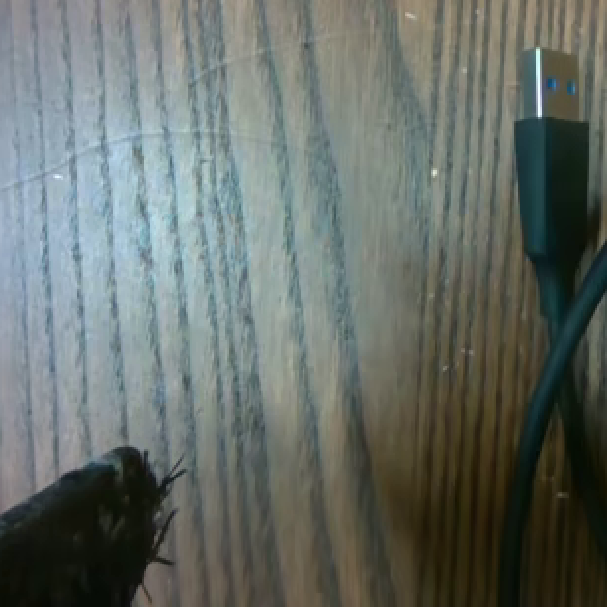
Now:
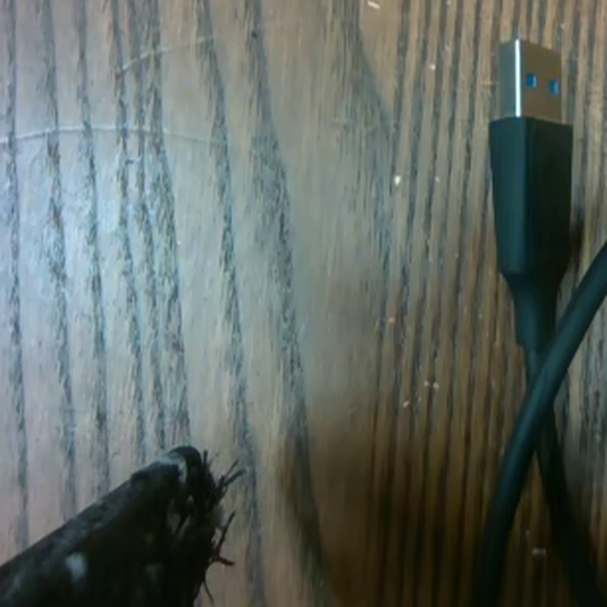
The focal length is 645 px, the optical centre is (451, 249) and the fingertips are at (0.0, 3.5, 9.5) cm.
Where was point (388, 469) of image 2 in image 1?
[430, 423]
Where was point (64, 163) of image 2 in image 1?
[148, 163]
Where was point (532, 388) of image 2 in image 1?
[555, 354]
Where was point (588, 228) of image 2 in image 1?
[604, 212]
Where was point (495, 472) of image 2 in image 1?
[522, 428]
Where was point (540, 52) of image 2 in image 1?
[559, 57]
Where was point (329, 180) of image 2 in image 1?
[374, 174]
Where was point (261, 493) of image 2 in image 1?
[323, 443]
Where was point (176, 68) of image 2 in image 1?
[240, 77]
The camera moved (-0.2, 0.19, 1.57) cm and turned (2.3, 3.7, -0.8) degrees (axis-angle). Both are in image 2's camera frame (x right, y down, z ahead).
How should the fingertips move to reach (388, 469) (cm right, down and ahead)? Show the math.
Same point in image 1: (430, 423)
Lens distortion: small
Without the rotation = (430, 423) rotated by (-2.3, -3.7, 0.8) degrees = (385, 451)
Parallax in y = 451 - 469 = -18 px
Pixels from centre = 451 - 249 = 202 px
Depth = (focal length * move down - pixels from centre * move ahead) / parallax = (645 * 0.19 - 202 * 1.57) / (-18) = (122.55 - 317.14) / (-18) = -194.59 / (-18) = 10.8 cm
Right of the camera = (x - centre x) * depth / focal length = (388 - 451) * 10.8 / 645 = -1.1 cm
Down from the camera = (y - centre y) * depth / focal length = (469 - 249) * 10.8 / 645 = 3.7 cm
From the fingertips = (right, down, depth) - fingertips = (-1.1, 3.7, 10.8) - (0.0, 3.5, 9.5) = (-1.1, 0.2, 1.3) cm
Would closing now pinch that exact spot? maybe
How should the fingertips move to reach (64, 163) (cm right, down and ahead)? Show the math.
Same point in image 1: (148, 163)
Lens distortion: small
Without the rotation = (148, 163) rotated by (-2.3, -3.7, 0.8) degrees = (98, 182)
Parallax in x = 98 - 64 = 34 px
Pixels from centre = 98 - 451 = -353 px
Depth = (focal length * move right - pixels from centre * move ahead) / parallax = (645 * (-0.2) - (-353) * 1.57) / 34 = (-129 - (-554.21)) / 34 = 425.21 / 34 = 12.5 cm
Right of the camera = (x - centre x) * depth / focal length = (64 - 451) * 12.5 / 645 = -7.5 cm
Down from the camera = (y - centre y) * depth / focal length = (163 - 249) * 12.5 / 645 = -1.7 cm
From the fingertips = (right, down, depth) - fingertips = (-7.5, -1.7, 12.5) - (0.0, 3.5, 9.5) = (-7.5, -5.2, 3.0) cm
Would closing now pinch that exact spot? no
